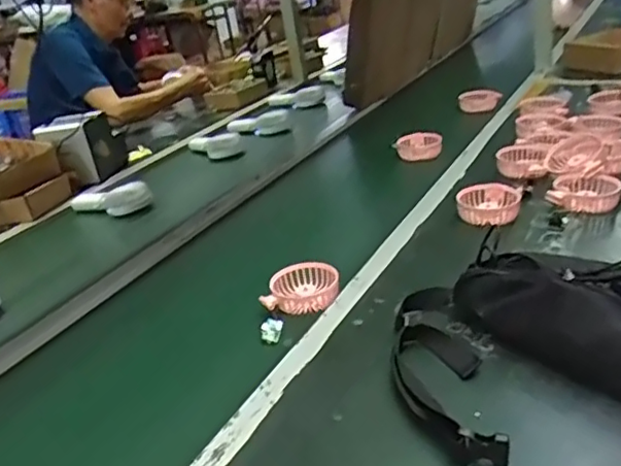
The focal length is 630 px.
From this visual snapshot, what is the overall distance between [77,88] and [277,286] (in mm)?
1219

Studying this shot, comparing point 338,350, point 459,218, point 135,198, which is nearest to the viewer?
point 338,350

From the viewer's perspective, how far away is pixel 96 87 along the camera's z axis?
177.0cm

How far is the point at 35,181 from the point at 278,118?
0.595m

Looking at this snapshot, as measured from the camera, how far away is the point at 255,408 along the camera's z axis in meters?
0.625

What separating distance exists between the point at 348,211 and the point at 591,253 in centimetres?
67.3

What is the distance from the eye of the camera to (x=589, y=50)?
1.728 metres

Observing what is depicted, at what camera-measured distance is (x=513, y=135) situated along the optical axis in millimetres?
1165

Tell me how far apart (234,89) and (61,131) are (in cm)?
61.7

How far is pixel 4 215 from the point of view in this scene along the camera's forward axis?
4.053 feet

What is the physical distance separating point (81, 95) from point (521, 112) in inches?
46.70

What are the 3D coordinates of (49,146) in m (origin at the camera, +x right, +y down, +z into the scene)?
(-0.555, -0.183, 1.335)

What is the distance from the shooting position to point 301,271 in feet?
2.780

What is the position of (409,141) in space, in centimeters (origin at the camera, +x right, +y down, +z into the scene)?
(20.3, -18.7, 129.7)

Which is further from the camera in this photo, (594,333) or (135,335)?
(135,335)

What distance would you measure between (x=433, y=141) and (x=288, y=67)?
2.906 feet

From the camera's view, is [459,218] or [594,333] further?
[459,218]

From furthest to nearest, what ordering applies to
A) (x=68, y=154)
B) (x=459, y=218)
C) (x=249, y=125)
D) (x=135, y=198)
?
(x=249, y=125) → (x=68, y=154) → (x=135, y=198) → (x=459, y=218)

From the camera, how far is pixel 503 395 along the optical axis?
585mm

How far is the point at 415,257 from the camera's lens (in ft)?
2.758

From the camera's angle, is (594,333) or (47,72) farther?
(47,72)

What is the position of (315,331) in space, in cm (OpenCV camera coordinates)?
(0.6, 11.3, 72.2)

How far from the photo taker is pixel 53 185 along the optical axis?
1.307m
